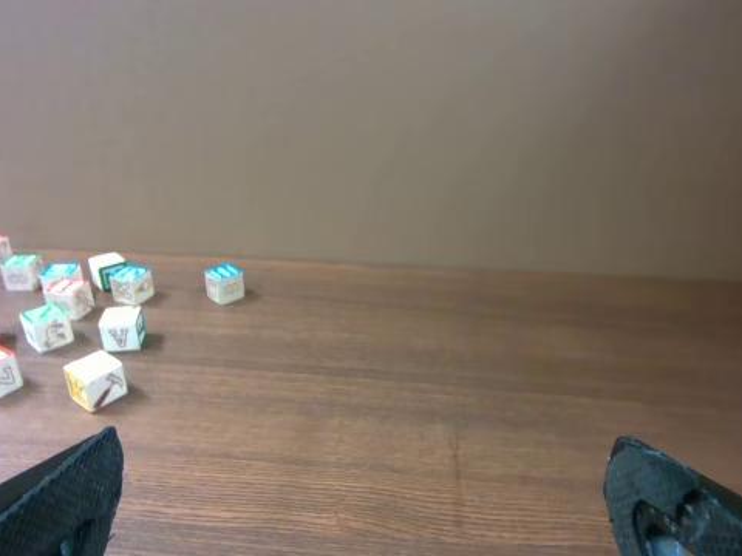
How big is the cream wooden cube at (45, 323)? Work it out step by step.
Physical size ≈ 3.7 cm
Endpoints: (40, 308), (53, 347)
Apparent size = √((53 - 40)² + (347 - 308)²) = 41 px
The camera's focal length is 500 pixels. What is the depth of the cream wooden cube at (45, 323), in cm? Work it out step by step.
Depth = focal length · physical size / apparent size = 500 · 3.7 / 41 = 45.1 cm
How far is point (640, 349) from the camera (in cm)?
48.6
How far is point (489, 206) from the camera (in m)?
0.612
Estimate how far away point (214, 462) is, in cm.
33.4
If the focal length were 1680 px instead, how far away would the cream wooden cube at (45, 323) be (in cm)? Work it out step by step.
Depth = focal length · physical size / apparent size = 1680 · 3.7 / 41 = 151.6 cm
